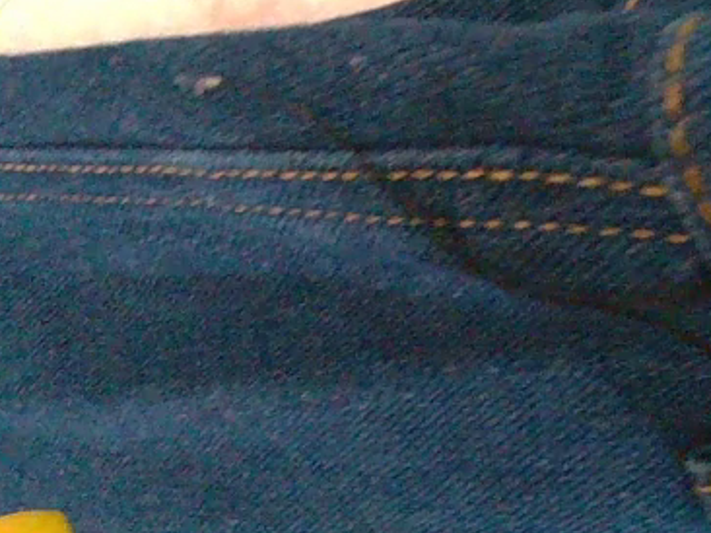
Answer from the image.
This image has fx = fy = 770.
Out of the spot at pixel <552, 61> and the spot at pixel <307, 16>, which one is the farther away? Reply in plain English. It's the spot at pixel <307, 16>.
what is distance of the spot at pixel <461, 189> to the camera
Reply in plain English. It's 3.6 in away.
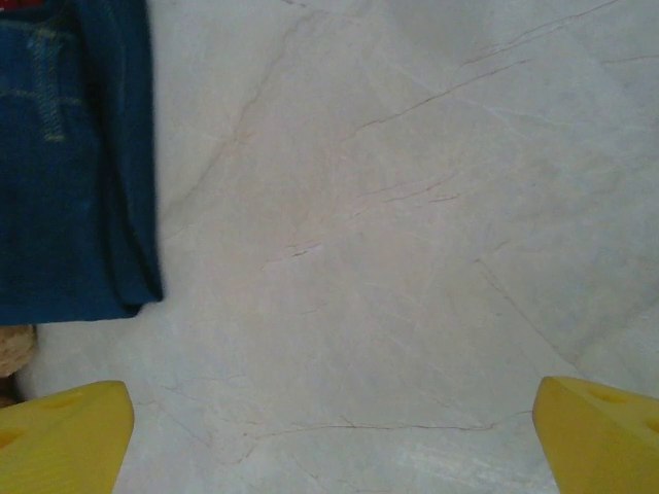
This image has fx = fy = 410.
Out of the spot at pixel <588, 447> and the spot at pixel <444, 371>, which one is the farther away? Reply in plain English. It's the spot at pixel <444, 371>.
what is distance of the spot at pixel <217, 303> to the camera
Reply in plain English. It's 8.9 in away.
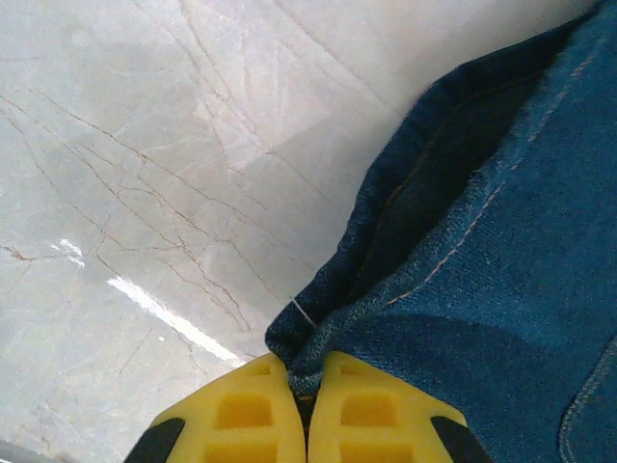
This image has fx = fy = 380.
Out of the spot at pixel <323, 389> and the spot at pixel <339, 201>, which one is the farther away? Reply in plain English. It's the spot at pixel <339, 201>.
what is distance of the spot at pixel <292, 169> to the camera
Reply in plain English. It's 5.1 in away.
